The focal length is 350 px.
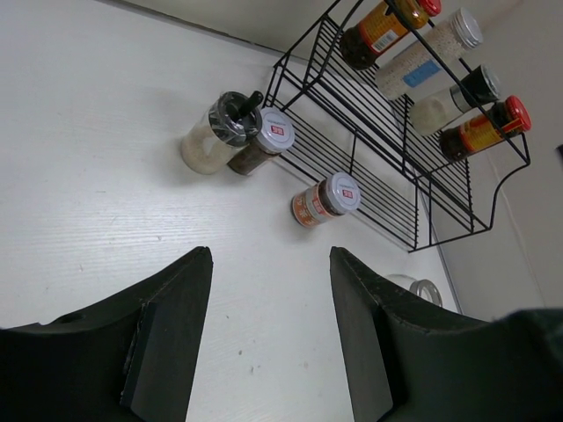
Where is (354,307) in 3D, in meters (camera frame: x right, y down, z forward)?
(0.020, 0.026, 0.098)

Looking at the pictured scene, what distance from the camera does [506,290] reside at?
2.552ft

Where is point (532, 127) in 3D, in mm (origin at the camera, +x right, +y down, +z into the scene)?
(533, -191, 730)

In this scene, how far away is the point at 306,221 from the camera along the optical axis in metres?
0.544

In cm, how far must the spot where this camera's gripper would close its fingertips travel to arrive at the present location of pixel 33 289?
29.1

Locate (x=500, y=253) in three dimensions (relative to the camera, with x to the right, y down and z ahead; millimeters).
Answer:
(498, 87, 787)

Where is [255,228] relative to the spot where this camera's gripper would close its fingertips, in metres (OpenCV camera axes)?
(-0.036, 0.001, 0.352)

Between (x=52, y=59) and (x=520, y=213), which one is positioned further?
(x=520, y=213)

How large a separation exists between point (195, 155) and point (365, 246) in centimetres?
36.0

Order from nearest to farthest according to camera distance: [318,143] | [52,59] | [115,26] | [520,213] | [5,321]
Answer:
[5,321]
[52,59]
[115,26]
[318,143]
[520,213]

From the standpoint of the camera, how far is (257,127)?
1.349 feet

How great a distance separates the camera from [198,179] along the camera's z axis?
0.467 m

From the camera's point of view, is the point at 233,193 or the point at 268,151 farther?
the point at 233,193

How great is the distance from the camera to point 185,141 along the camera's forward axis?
450 millimetres

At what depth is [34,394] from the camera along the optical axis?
0.050 m

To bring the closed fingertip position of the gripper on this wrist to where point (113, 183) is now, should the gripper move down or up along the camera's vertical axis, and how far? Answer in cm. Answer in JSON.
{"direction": "up", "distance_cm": 5.4}

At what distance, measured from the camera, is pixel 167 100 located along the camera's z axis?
1.556 ft

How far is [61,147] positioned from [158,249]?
153 millimetres

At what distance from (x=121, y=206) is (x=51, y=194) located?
69 millimetres

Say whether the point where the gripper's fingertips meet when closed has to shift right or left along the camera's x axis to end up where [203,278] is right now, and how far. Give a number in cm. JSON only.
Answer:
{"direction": "left", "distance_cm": 2.6}

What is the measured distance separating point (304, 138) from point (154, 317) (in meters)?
0.573

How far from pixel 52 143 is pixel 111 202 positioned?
0.086 meters

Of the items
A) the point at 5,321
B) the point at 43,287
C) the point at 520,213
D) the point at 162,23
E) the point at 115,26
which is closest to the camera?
the point at 5,321

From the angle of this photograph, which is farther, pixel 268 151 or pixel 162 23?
pixel 162 23

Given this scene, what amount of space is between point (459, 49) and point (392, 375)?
0.538m

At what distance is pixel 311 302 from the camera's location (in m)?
0.523

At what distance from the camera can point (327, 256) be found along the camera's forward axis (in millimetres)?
574
